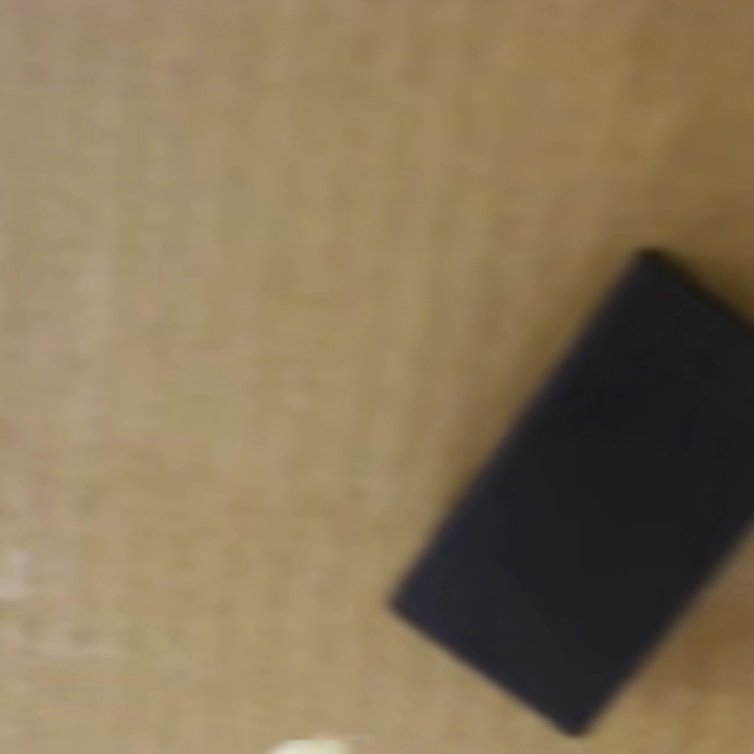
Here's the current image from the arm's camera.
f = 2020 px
[INFO] the block seen at (620, 489) width: 0.9 inches
[INFO] the block seen at (620, 489) measured length: 1.6 inches
